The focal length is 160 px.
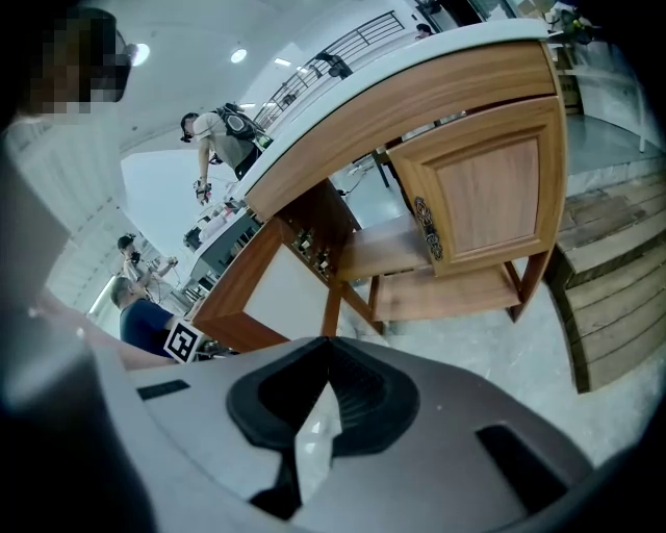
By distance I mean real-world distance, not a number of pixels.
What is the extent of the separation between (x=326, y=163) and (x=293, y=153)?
0.179 ft

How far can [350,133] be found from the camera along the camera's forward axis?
0.173 metres

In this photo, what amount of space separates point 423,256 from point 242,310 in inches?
15.37

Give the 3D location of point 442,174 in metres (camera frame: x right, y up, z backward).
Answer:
(0.155, 0.125, -0.177)

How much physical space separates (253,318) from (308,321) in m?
0.133

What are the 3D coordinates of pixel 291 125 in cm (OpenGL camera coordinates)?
(-5.8, 19.9, -18.1)

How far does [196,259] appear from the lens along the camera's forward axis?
2.293 feet

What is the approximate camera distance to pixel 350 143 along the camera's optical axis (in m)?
0.183

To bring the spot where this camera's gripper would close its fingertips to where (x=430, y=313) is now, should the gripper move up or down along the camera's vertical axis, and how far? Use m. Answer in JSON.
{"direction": "down", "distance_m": 0.129}

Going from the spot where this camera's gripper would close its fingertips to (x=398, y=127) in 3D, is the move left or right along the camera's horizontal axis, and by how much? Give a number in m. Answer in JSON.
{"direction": "right", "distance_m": 0.088}

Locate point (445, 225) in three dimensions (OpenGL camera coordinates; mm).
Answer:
(193, 65, -230)

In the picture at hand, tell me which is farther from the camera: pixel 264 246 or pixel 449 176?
pixel 264 246

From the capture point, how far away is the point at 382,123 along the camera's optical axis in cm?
15.3

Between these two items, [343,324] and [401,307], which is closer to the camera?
[401,307]

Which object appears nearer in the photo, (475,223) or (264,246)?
(475,223)

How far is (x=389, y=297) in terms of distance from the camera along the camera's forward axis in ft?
2.131

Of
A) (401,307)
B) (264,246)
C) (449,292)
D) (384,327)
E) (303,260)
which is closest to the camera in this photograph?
(264,246)

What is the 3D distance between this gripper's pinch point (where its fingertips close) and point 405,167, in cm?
22.8

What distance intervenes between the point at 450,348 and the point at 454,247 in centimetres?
47.3

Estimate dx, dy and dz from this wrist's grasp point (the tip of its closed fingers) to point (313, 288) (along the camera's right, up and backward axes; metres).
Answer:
(-0.039, -0.010, -0.280)

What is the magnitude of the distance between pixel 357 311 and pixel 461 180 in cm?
49.9

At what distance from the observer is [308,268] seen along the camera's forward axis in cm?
38.7

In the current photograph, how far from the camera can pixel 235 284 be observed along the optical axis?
240 millimetres

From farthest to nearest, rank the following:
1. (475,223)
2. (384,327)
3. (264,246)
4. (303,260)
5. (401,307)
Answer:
(384,327) → (401,307) → (303,260) → (264,246) → (475,223)

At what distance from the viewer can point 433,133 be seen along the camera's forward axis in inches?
5.54

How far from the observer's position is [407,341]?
1.958 feet

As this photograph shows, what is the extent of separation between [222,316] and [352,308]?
0.420 metres
